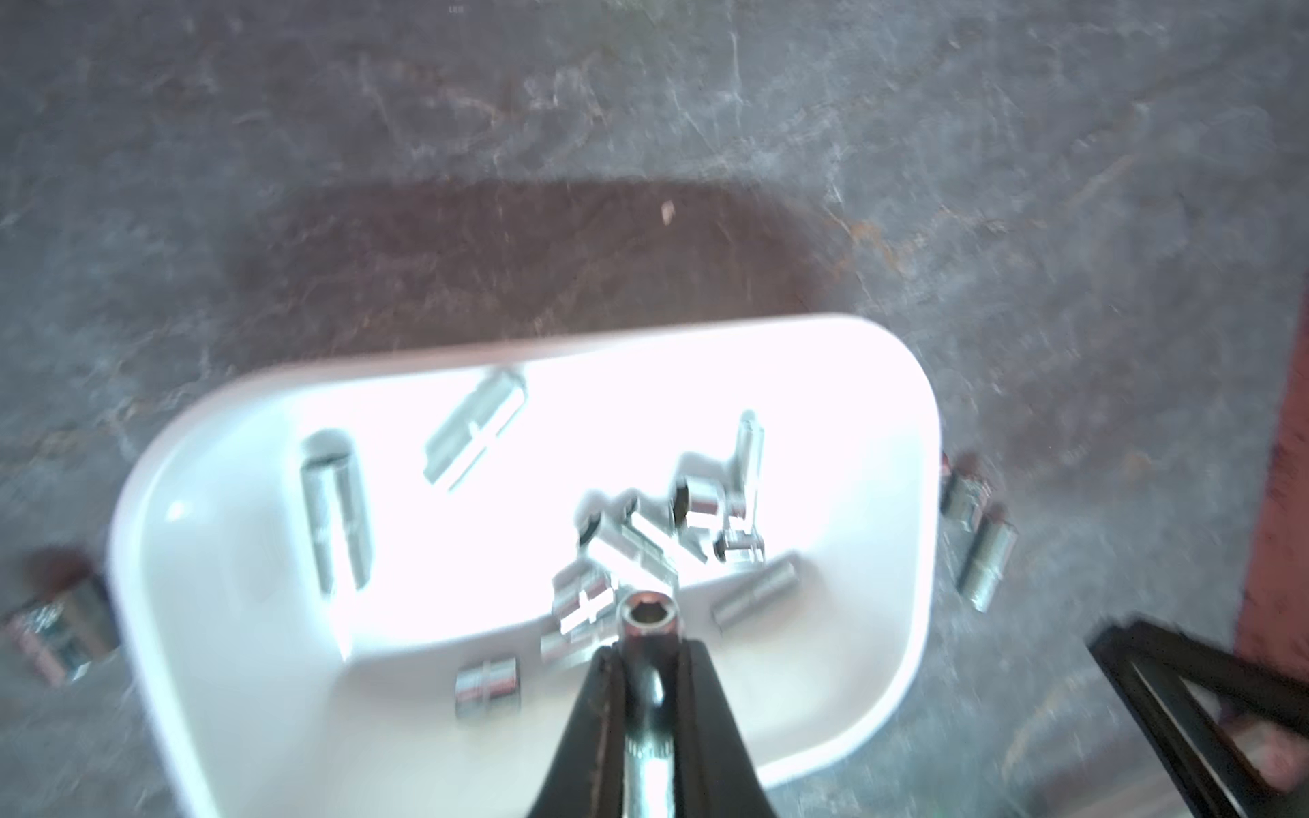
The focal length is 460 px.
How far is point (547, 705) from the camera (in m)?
0.202
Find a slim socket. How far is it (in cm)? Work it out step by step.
Location: (997, 535)
Endpoints: (970, 603), (1003, 520)
Apparent size = sqrt((1003 - 970)^2 + (603 - 520)^2) = 89 px
Real size ≈ 4.9 cm
Distance from the camera = focal length * real size / apparent size = 460 * 4.9 / 89 = 25.3 cm
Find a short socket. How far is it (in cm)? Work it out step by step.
Location: (488, 679)
Endpoints: (455, 692), (519, 683)
Apparent size = sqrt((519 - 455)^2 + (692 - 683)^2) = 65 px
Real size ≈ 2.6 cm
Distance from the camera = focal length * real size / apparent size = 460 * 2.6 / 65 = 18.4 cm
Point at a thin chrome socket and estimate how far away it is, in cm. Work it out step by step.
Location: (333, 498)
Endpoints: (324, 457), (349, 585)
Apparent size = sqrt((349 - 324)^2 + (585 - 457)^2) = 130 px
Real size ≈ 4.6 cm
Distance from the camera = focal length * real size / apparent size = 460 * 4.6 / 130 = 16.3 cm
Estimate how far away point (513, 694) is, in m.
0.193
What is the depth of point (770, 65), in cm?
19.2
